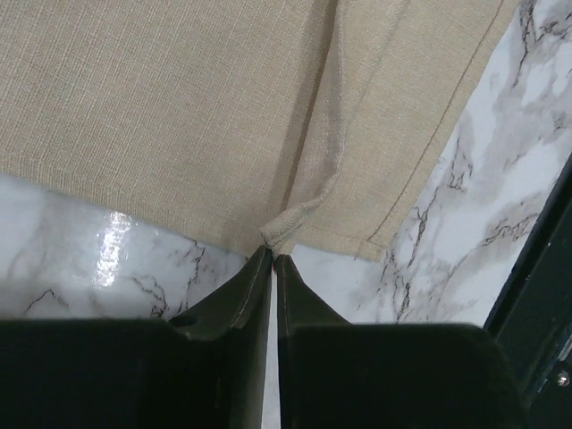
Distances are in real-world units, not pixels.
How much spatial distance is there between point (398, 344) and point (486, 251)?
0.21m

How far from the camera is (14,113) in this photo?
134mm

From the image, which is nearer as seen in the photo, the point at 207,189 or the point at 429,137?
the point at 207,189

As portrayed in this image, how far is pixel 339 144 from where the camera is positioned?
0.514ft

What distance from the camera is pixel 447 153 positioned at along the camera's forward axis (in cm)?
18.8

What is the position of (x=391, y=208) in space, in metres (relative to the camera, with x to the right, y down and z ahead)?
(0.055, -0.005, 0.187)

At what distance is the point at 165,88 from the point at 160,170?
3.4 cm

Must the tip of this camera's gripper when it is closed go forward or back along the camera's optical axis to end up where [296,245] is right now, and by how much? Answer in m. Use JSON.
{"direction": "forward", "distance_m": 0.029}

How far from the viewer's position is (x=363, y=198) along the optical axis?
181 millimetres

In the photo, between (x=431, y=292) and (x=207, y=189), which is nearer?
(x=207, y=189)

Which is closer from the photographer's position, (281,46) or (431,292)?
(281,46)

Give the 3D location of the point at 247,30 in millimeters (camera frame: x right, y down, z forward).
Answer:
(-17, -79, 146)

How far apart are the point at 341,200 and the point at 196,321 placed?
11.6 cm

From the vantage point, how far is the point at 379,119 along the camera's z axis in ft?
0.56

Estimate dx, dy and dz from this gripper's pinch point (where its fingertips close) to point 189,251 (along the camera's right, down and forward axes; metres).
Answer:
(-0.041, -0.003, 0.017)

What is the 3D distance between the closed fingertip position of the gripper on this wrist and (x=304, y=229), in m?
0.03

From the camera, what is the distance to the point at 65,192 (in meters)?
0.15

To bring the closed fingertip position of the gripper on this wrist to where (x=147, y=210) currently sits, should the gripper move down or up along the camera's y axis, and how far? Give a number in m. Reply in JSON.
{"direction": "up", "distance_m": 0.022}

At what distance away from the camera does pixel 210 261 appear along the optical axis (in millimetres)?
170

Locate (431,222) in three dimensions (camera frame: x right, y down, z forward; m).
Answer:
(0.081, 0.002, 0.197)

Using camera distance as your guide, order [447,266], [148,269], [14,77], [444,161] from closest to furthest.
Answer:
[14,77], [148,269], [444,161], [447,266]

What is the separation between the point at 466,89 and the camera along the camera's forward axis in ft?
0.59

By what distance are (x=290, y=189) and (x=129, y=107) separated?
79mm

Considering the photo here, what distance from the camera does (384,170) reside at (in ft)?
0.59

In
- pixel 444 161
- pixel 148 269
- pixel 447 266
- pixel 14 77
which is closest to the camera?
pixel 14 77

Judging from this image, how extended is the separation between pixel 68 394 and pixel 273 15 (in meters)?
0.16

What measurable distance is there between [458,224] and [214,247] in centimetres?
13.9
